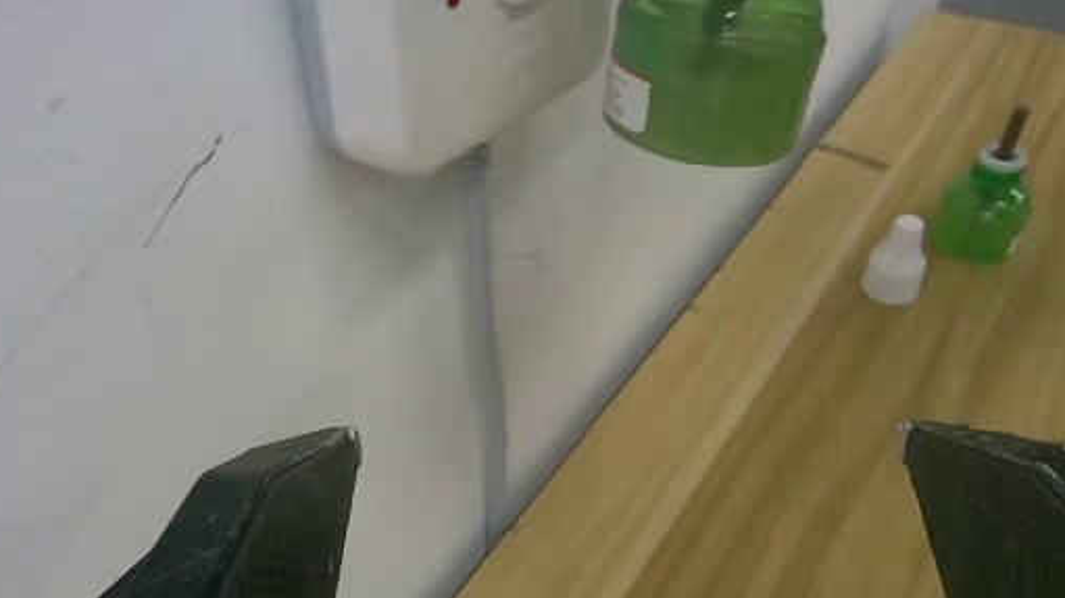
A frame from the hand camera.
Q1. To put a marker next to the green liquid bottle near (717, 57) on the side farthest from the white cap near (897, 261), should it go on the right or left of the green liquid bottle near (717, 57) in the photo?
A1. left

Q2. Between the green liquid bottle near (717, 57) and the white cap near (897, 261), which has the smaller pixel column number, counting from the image's left edge: the green liquid bottle near (717, 57) or the white cap near (897, 261)?
A2. the green liquid bottle

